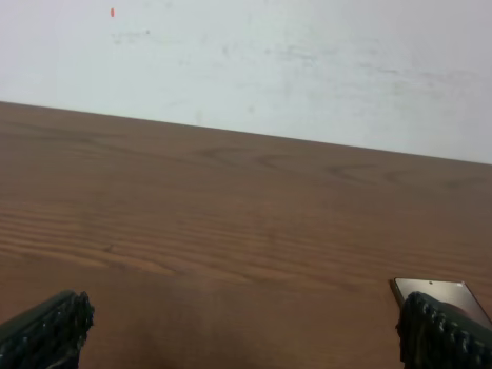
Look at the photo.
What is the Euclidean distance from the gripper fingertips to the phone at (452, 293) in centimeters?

32.5 cm.

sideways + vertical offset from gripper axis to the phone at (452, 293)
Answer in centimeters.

20.5 cm right; 16.8 cm down.

